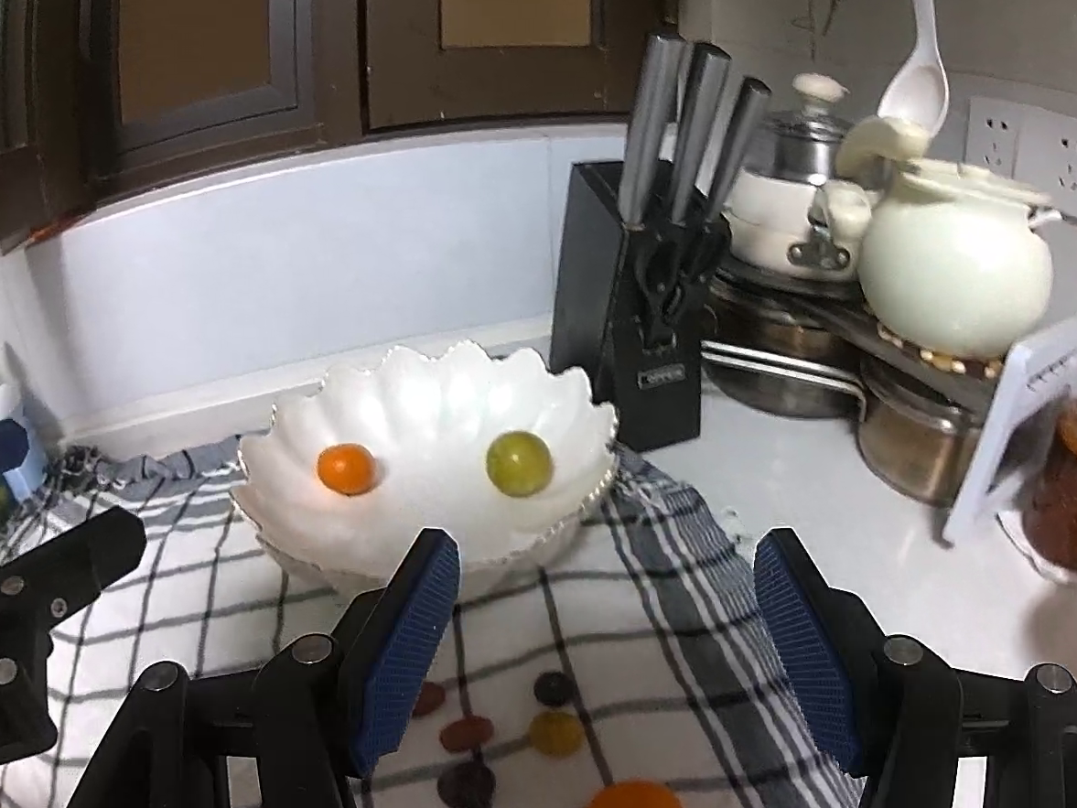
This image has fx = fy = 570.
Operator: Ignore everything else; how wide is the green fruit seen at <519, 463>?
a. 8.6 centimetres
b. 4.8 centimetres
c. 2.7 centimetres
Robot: b. 4.8 centimetres
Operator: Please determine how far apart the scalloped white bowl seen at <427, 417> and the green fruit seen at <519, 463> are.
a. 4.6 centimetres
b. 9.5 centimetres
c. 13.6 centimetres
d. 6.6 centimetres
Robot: c. 13.6 centimetres
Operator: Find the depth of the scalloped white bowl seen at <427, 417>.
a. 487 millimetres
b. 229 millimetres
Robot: a. 487 millimetres
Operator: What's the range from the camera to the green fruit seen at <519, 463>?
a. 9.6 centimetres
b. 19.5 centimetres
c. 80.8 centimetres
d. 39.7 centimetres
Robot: d. 39.7 centimetres
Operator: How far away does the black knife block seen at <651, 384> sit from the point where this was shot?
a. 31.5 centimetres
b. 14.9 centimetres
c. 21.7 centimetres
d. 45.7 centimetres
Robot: d. 45.7 centimetres
